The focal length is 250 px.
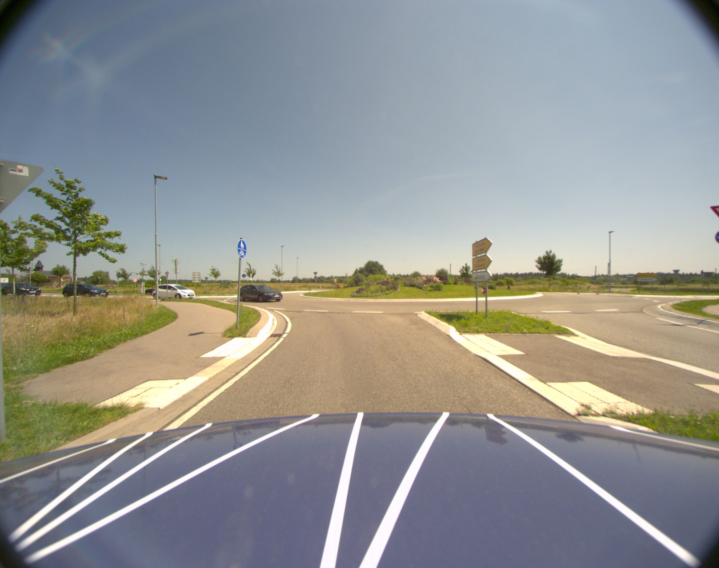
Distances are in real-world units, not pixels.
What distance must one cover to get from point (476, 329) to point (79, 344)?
10762mm

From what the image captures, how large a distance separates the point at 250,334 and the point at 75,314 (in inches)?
417

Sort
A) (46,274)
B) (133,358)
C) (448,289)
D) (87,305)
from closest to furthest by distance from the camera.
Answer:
(133,358) < (87,305) < (448,289) < (46,274)

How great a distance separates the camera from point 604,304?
51.7 ft

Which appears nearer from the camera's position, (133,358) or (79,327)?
(133,358)

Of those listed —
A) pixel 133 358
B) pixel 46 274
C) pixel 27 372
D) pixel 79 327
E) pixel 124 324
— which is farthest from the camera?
pixel 46 274

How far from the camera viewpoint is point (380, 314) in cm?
1222

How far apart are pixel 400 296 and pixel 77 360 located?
1829 centimetres

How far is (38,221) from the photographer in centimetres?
969

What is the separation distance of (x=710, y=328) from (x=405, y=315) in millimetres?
9601

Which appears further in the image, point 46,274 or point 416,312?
point 46,274

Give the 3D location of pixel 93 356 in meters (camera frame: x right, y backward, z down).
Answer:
(-6.21, -5.87, 1.61)

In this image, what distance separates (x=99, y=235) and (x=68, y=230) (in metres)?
0.90

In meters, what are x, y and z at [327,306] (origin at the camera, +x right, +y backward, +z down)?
(-2.27, -17.20, 1.30)

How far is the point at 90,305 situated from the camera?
1457 cm

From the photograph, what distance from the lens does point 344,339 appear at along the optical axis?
23.9 ft

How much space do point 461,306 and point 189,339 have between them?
13841 millimetres

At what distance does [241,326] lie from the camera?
914cm

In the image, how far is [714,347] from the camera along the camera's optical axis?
6.05 metres

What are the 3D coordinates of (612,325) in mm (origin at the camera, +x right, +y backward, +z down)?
(8778, -8816, 1339)

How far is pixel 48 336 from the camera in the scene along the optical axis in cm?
660

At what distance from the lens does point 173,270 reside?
23.3 meters

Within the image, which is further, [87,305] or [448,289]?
[448,289]
